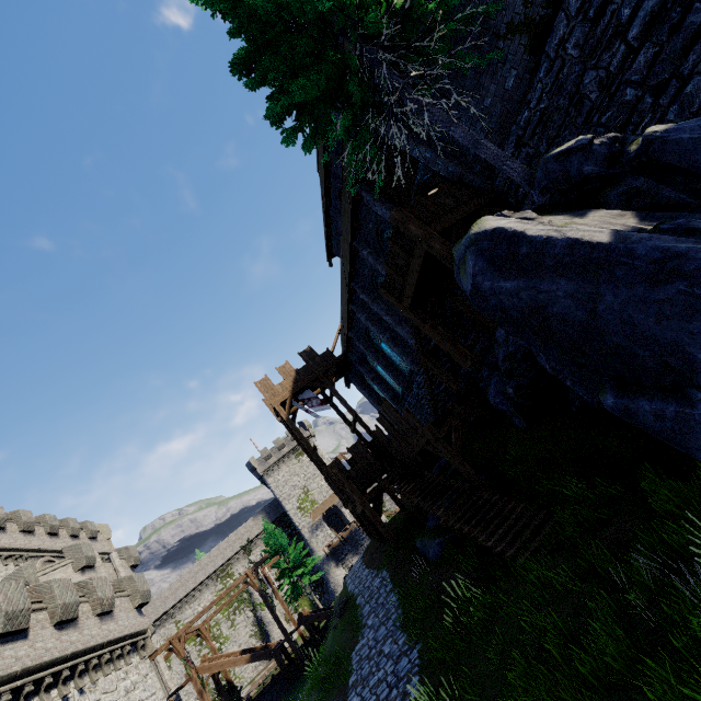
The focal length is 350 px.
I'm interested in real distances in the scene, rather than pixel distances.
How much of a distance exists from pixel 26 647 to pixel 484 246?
20758 mm

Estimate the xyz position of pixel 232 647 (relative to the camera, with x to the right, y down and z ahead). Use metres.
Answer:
(-15.55, 39.27, 46.28)

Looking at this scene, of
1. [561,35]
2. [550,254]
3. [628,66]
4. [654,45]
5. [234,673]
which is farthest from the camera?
[234,673]

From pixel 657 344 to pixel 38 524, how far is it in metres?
43.9

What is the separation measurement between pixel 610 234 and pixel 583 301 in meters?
0.86

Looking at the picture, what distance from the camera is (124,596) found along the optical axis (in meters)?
20.6

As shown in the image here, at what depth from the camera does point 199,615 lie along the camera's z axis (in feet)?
84.3

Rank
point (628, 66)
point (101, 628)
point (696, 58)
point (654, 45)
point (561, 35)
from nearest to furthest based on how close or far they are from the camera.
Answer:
point (696, 58), point (654, 45), point (628, 66), point (561, 35), point (101, 628)

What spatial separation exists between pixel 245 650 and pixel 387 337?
1098 inches

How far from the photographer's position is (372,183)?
573 inches

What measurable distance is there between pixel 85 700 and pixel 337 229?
27.2m

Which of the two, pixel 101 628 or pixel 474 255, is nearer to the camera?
pixel 474 255

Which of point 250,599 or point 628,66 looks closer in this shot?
point 628,66

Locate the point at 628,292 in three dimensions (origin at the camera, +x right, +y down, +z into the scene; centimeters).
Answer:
(330, -68, 416)

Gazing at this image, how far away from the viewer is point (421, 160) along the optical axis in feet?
37.6

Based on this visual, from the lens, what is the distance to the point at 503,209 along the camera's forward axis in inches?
390

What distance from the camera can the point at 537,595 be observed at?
7.87 m

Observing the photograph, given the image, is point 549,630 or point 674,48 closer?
point 674,48

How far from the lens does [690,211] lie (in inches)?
185

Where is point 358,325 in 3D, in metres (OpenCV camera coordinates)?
(0.55, -1.65, 23.45)

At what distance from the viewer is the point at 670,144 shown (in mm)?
4625

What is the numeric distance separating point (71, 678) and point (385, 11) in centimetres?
2554

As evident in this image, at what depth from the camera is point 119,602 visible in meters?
19.9
